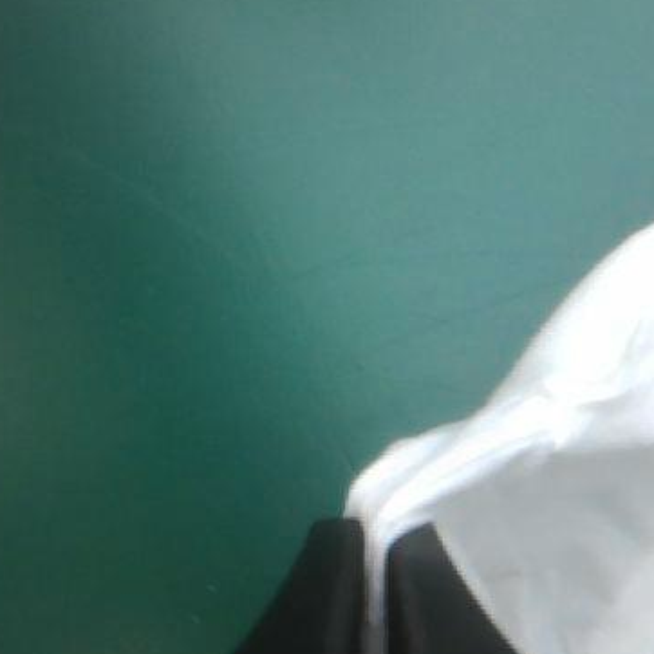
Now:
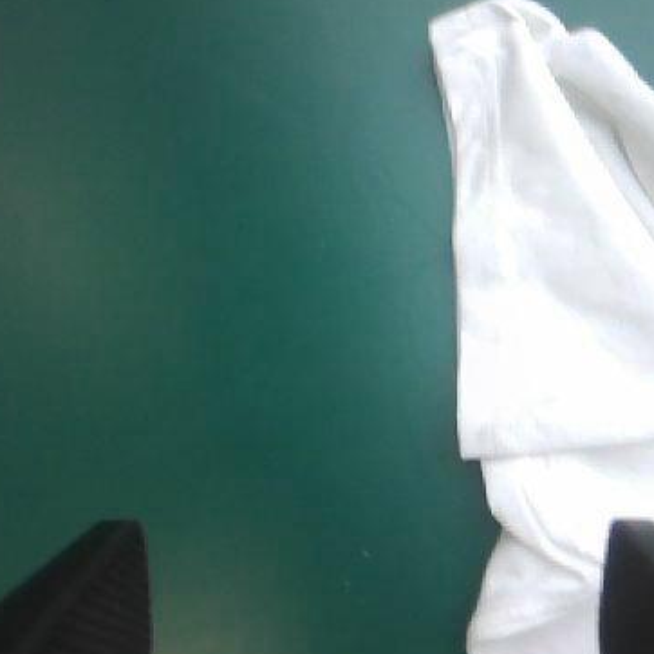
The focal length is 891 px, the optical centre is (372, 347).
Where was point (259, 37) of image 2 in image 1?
[88, 126]
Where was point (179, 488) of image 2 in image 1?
[26, 540]
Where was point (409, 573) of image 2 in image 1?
[245, 595]
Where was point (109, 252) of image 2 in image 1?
out of view
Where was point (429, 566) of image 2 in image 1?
[263, 586]
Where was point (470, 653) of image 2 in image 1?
out of view
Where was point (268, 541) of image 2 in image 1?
[112, 580]
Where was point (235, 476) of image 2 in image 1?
[79, 522]
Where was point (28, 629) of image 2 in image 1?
on the gripper
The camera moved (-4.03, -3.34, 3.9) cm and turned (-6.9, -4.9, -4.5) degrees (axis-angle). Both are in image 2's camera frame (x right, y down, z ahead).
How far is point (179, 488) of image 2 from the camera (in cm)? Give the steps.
In image 1: (26, 540)
Lens distortion: small
With the camera's turn undone = (26, 540) rotated by (6.9, 4.9, 4.5) degrees = (107, 403)
Disparity in y = 403 - 488 = -85 px
Pixels from centre = 403 - 347 = 56 px
Depth = (focal length * move down - pixels from centre * move ahead) / disparity = (891 * (-3.34) - 56 * 3.9) / (-85) = (-2975.94 - 218.4) / (-85) = -3194.34 / (-85) = 37.6 cm
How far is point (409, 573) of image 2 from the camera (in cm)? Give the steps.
In image 1: (245, 595)
Lens distortion: small
With the camera's turn undone = (245, 595) rotated by (6.9, 4.9, 4.5) degrees = (310, 474)
Disparity in x = 310 - 409 = -99 px
Pixels from centre = 310 - 372 = -62 px
Depth = (focal length * move right - pixels from centre * move ahead) / disparity = (891 * (-4.03) - (-62) * 3.9) / (-99) = (-3590.73 - (-241.8)) / (-99) = -3348.93 / (-99) = 33.8 cm
